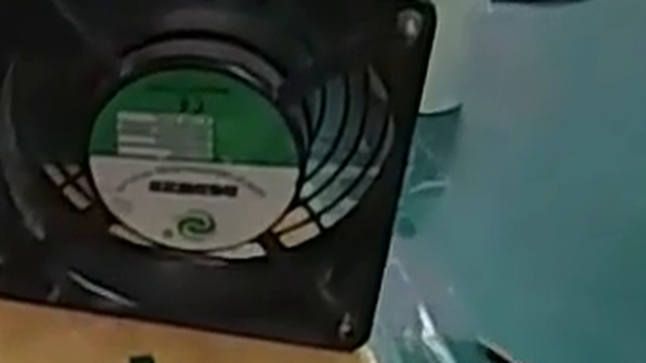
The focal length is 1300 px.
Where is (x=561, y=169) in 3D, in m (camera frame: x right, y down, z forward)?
(0.125, -0.007, 0.699)

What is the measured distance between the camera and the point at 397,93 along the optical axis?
352 mm

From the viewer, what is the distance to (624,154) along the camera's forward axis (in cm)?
69.3

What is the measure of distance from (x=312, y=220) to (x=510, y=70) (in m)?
0.28

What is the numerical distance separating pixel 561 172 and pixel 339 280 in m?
0.33

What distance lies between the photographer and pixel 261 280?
0.41 meters

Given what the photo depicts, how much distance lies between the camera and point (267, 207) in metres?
0.38

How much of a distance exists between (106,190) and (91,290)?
0.04 metres

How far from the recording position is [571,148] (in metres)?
0.69

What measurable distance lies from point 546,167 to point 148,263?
32.9 cm

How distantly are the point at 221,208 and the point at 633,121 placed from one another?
36.8cm

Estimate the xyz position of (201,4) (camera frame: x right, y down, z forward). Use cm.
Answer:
(-3.3, -4.8, 35.4)

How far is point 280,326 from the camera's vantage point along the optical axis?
40.2cm

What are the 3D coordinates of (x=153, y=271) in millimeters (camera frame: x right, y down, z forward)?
(-55, 29, 419)

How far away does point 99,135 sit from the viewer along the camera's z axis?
1.197 feet

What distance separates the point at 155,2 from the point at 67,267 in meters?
0.09

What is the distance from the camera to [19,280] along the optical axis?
1.296ft

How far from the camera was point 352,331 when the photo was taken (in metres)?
0.40
